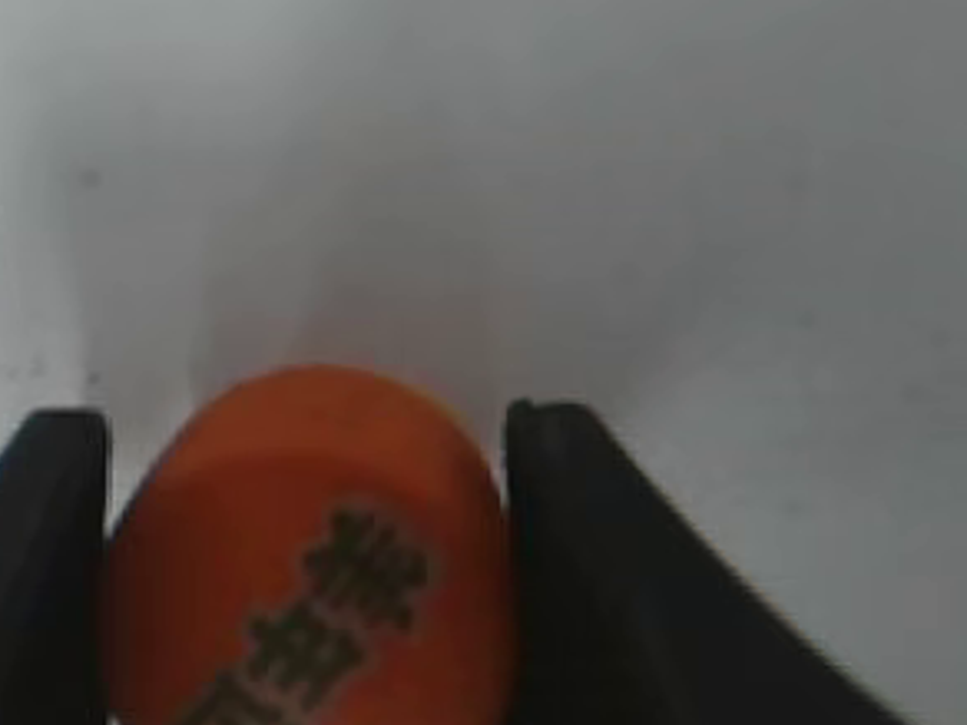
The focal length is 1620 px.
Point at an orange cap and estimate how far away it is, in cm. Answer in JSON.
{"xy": [309, 564], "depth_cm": 10.3}
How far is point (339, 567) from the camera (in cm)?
10.3
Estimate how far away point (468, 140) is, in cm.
12.3
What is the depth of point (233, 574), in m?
0.104
